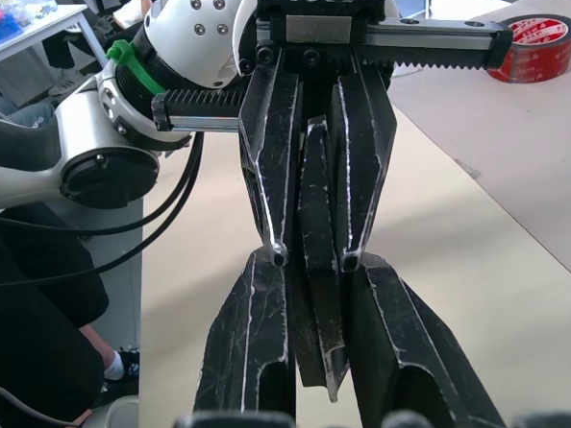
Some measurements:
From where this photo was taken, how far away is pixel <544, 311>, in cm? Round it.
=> 30 cm
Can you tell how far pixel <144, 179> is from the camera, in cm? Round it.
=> 27 cm
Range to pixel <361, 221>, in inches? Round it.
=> 3 in
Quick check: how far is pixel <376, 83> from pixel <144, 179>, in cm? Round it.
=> 20 cm
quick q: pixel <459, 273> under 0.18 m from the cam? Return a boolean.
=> false
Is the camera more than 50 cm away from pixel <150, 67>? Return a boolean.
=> false
